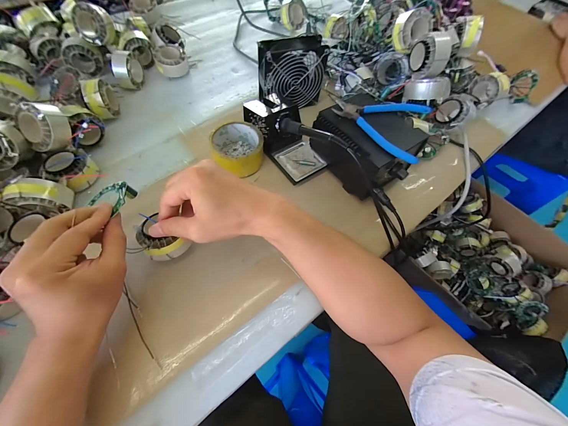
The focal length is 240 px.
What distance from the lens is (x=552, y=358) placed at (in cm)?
45.3

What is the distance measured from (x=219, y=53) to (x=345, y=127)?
43.8 cm

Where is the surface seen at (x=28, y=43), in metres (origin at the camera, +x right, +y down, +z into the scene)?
(-0.513, -0.341, 0.480)

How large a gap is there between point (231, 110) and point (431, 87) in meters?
0.371

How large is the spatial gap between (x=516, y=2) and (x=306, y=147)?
1154 millimetres

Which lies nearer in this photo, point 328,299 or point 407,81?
point 328,299

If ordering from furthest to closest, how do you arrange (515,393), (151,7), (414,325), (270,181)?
1. (151,7)
2. (270,181)
3. (414,325)
4. (515,393)

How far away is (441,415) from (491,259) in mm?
702

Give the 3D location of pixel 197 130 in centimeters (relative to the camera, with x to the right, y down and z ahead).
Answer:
(-16.4, -15.7, 45.4)

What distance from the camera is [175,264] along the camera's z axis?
1.084 feet

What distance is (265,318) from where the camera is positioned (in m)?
0.307

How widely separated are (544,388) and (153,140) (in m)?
0.868

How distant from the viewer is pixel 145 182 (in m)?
0.388

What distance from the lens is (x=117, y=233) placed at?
0.259m

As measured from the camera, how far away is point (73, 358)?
8.30 inches

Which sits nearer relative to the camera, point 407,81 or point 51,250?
point 51,250

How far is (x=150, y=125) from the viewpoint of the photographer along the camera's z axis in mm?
463

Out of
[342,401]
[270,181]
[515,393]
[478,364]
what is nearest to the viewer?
[515,393]

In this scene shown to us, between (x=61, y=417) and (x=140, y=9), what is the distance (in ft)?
2.649

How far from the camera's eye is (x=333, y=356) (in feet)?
1.663

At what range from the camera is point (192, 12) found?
0.683 metres

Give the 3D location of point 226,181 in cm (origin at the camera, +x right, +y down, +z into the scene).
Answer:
(-6.0, -3.4, 25.1)
